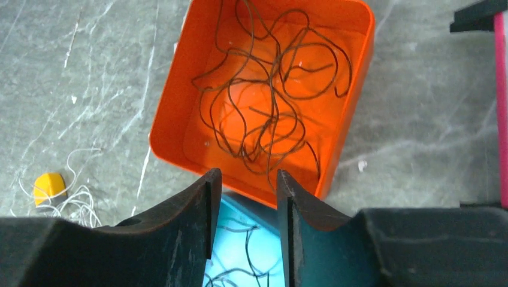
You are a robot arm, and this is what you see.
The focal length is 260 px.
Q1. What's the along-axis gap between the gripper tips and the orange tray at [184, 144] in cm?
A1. 12.2 centimetres

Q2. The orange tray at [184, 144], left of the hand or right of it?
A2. left

